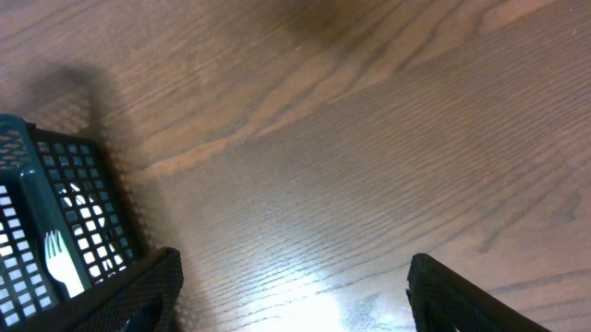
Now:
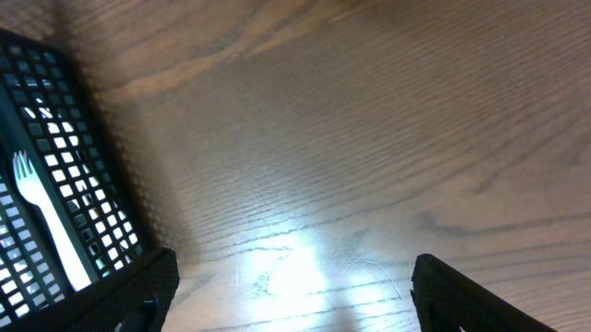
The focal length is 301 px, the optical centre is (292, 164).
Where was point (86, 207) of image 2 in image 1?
hidden
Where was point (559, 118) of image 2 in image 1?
[547, 177]
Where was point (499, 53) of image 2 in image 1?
[481, 123]
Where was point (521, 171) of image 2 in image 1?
[520, 228]
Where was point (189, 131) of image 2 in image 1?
[205, 205]
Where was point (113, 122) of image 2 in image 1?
[136, 200]
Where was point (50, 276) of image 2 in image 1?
out of view
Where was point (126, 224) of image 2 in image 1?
hidden
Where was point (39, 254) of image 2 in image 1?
out of view
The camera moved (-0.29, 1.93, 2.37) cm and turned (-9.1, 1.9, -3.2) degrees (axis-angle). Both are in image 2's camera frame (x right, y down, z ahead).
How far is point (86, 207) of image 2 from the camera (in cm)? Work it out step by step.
In image 1: hidden, so can't triangulate
Estimated depth ≈ 23.2 cm
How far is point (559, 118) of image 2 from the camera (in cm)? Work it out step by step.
In image 1: (547, 177)
Lens distortion: small
With the camera's turn undone = (547, 177) rotated by (9.1, -1.9, 3.2) degrees = (531, 143)
Disparity in x = 531 − 559 = -28 px
Pixels from centre = 531 − 292 = 239 px
Depth = (focal length × move right − pixels from centre × move ahead) / disparity = (301 × (-0.29) − 239 × 2.37) / (-28) = (-87.29 − 566.43) / (-28) = -653.72 / (-28) = 23.3 cm
